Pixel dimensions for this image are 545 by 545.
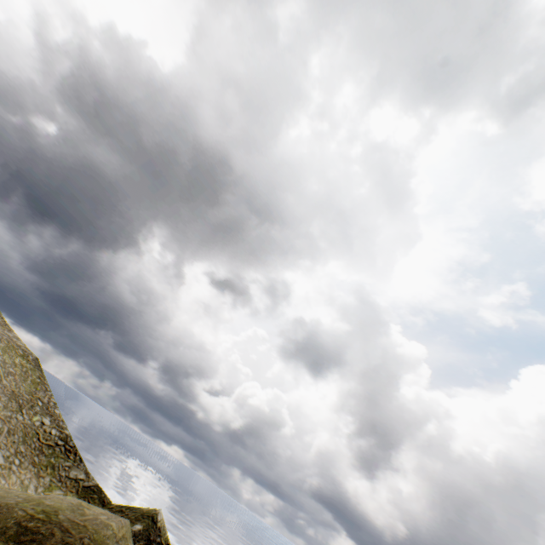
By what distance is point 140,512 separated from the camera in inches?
1199

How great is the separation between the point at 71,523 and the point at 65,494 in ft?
78.4

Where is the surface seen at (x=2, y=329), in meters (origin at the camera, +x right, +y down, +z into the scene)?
(-42.41, 9.04, 42.88)

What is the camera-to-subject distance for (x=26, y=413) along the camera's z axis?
32938mm

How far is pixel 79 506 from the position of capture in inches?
594

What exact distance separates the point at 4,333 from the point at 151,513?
34715mm

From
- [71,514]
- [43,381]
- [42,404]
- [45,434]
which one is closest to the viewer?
[71,514]

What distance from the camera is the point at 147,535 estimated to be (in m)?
28.3

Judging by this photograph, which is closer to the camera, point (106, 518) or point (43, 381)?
point (106, 518)

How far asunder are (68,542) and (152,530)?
23.3 meters

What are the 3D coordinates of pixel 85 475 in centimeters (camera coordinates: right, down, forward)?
(-2259, 2455, 3294)

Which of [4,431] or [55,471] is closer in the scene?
[4,431]

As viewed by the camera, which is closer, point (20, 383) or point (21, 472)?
point (21, 472)

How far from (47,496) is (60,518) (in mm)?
2902

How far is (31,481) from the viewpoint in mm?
27844

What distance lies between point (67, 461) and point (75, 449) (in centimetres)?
232

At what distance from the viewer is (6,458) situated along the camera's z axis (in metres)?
26.8

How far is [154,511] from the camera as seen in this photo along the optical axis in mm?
30812

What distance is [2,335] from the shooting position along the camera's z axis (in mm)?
39750

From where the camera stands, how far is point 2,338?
37.5m

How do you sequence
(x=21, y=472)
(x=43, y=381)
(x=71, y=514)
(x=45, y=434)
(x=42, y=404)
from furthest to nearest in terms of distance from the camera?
(x=43, y=381) → (x=42, y=404) → (x=45, y=434) → (x=21, y=472) → (x=71, y=514)

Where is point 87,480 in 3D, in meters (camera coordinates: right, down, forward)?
(-22.07, 24.81, 32.47)

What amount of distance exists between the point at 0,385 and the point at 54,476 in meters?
12.1
